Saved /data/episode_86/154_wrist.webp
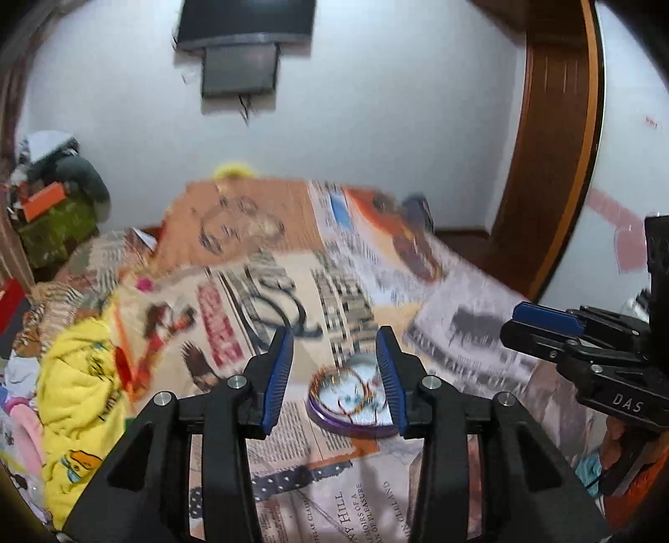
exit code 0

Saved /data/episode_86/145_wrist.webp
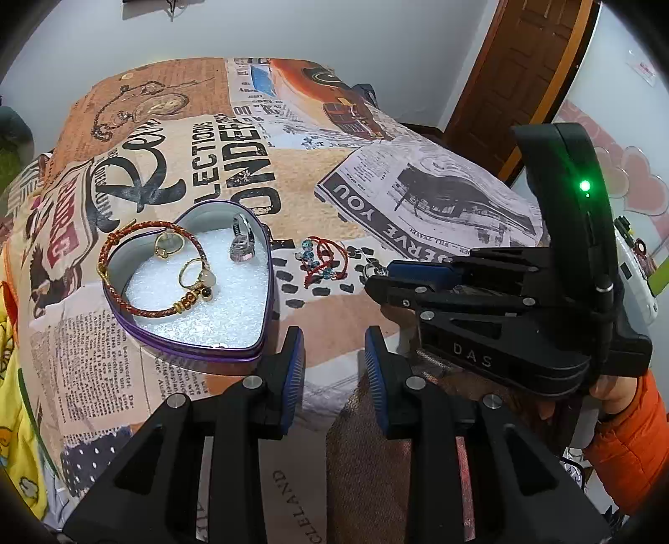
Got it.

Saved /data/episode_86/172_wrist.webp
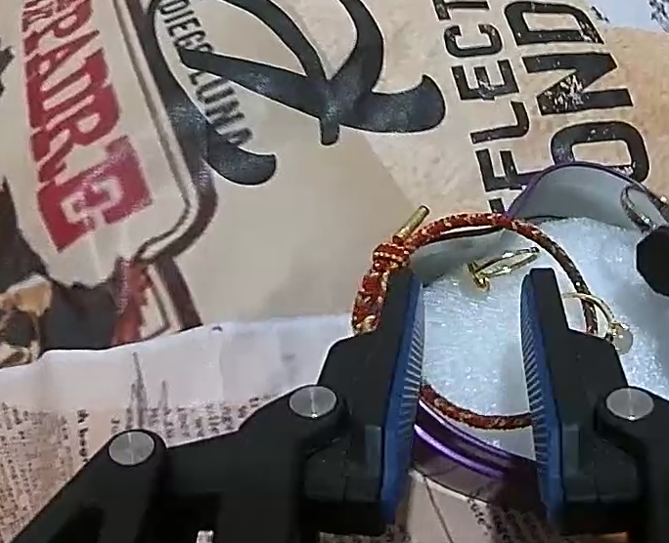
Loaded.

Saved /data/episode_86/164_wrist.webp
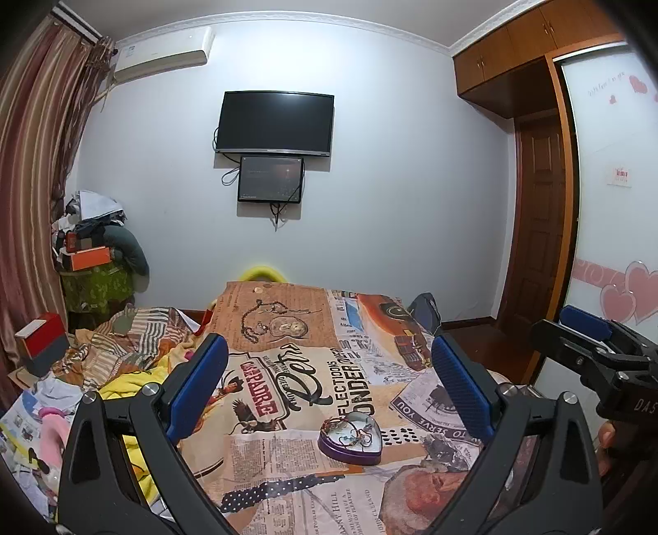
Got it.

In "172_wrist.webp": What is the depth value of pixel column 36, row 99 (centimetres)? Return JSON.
{"value_cm": 20.9}
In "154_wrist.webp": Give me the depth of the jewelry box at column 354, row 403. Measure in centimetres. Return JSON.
{"value_cm": 23.7}
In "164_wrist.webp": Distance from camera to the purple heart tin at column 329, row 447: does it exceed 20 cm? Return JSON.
{"value": true}
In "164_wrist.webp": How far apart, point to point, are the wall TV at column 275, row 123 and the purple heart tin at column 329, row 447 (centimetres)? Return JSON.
{"value_cm": 161.3}
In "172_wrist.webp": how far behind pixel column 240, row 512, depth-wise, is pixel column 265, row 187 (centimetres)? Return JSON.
{"value_cm": 12.5}
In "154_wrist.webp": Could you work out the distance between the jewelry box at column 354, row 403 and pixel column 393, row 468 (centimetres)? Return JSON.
{"value_cm": 8.4}
